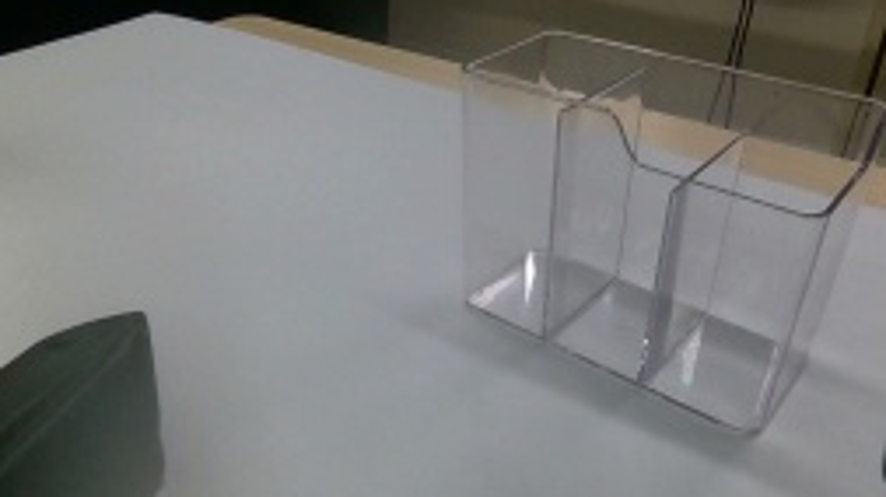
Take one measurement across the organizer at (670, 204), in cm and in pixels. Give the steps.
True span ≈ 11.4 cm
Edges: (612, 373), (682, 58)
Span in pixels = √((682 − 612)² + (373 − 58)²) = 323 px
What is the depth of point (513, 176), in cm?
26.8
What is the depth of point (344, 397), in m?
0.27
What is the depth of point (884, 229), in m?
0.36
